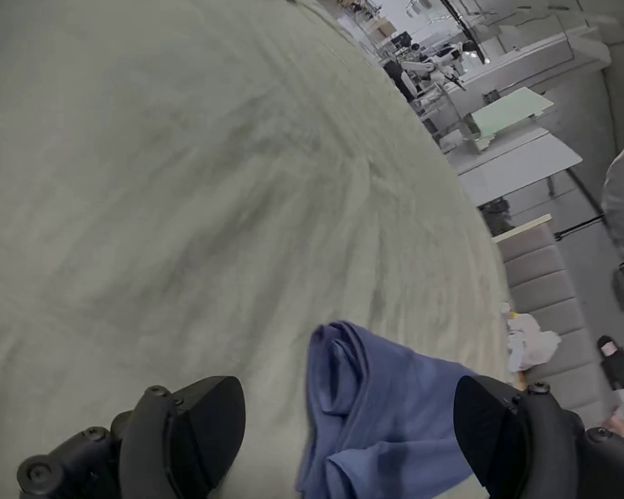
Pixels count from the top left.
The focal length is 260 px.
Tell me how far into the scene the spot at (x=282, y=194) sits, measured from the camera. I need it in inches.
6.0 inches.

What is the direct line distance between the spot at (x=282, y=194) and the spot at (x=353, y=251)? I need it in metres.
0.068 metres.

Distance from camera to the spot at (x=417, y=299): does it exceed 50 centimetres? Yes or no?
No.

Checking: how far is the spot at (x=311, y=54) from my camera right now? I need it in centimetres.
28.9 centimetres.

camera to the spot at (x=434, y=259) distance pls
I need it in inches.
12.4 inches.

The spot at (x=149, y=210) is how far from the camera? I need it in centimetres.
9.2 centimetres.

